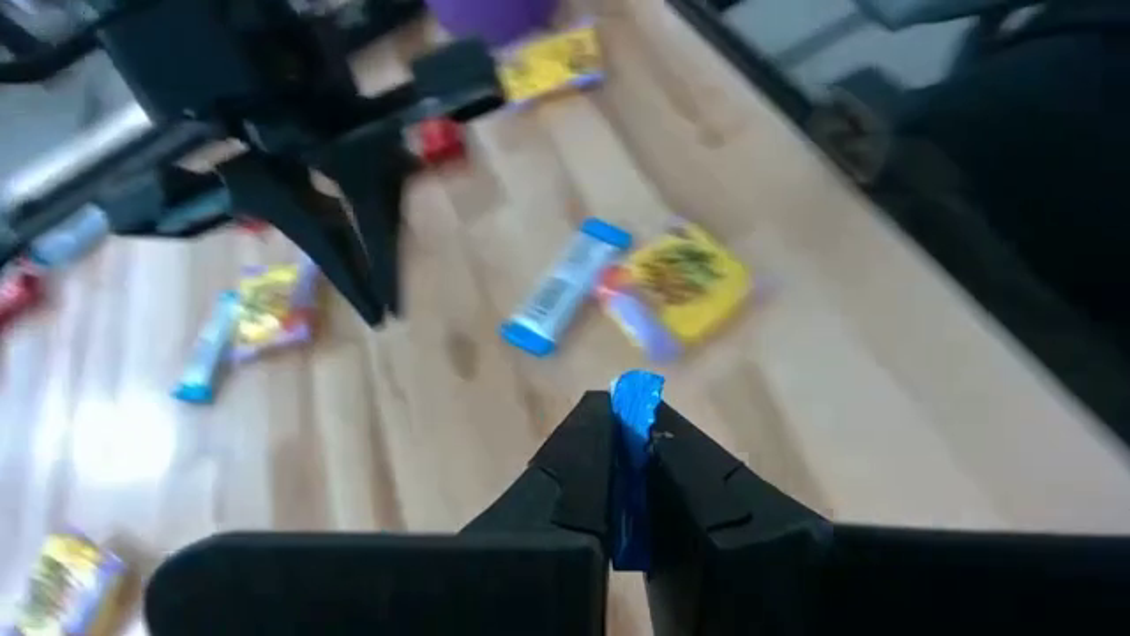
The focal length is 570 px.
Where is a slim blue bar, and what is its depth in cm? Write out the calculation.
Location: (634, 403)
Opposite edges: (636, 371), (636, 569)
Size in the image = 569 − 371 = 198 px
Physical size ≈ 3.2 cm
Distance = focal length × physical size / size in the image = 570 × 3.2 / 198 = 9.2 cm
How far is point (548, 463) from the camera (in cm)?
7.4
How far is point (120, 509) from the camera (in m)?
0.401
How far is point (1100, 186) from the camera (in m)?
0.265
